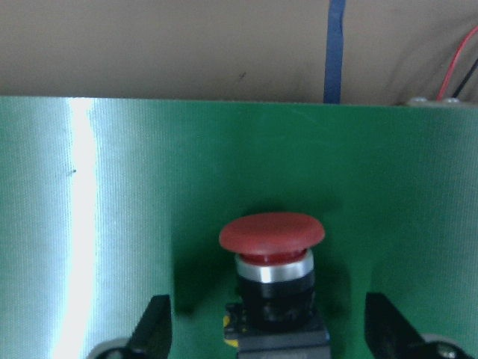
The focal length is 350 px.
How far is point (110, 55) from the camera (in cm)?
21.5
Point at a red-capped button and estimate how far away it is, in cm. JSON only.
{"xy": [267, 235], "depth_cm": 13.0}
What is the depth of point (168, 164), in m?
0.151
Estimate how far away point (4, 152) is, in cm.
15.1
